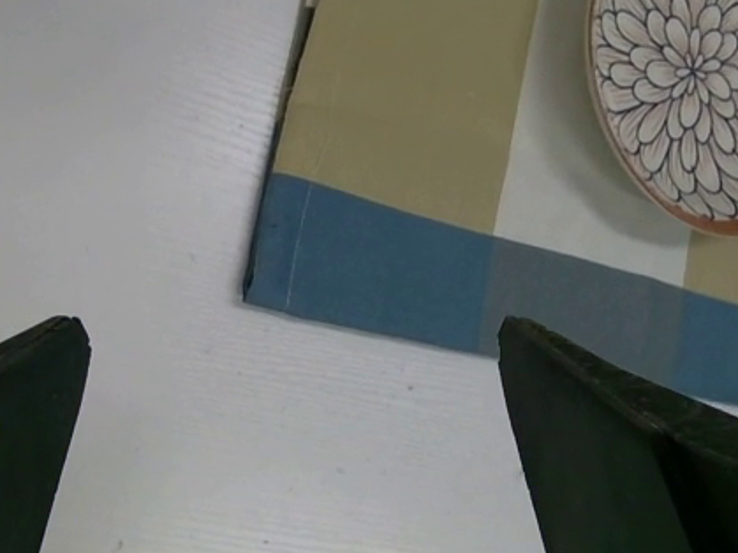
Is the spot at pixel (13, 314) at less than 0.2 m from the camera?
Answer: no
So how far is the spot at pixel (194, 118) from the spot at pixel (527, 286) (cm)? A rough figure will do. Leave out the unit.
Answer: 20
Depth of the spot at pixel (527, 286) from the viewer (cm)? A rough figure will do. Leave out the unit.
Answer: 40
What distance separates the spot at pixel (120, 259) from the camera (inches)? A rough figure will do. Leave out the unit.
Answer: 12
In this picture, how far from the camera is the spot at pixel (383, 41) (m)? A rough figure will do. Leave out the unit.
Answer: 0.36
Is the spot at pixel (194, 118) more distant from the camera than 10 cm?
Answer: yes
